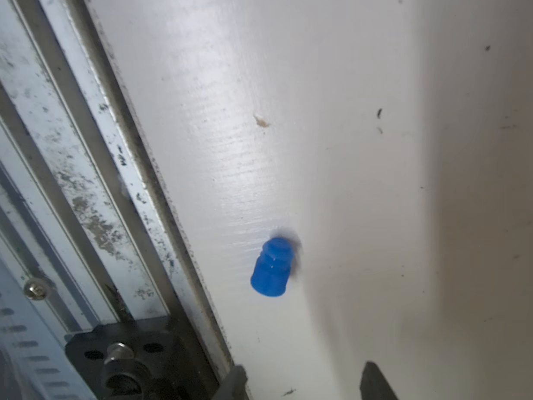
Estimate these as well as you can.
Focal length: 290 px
Input: The length of the blue stopper is what? Report lengths in mm. Just the number.
Output: 23
Input: Give your best guess for how wide the blue stopper is. Report lengths in mm. Just the number.
Output: 15
Input: Work out how far the blue stopper is from the camera's viewpoint. Report lengths in mm. Just the number.
Output: 121
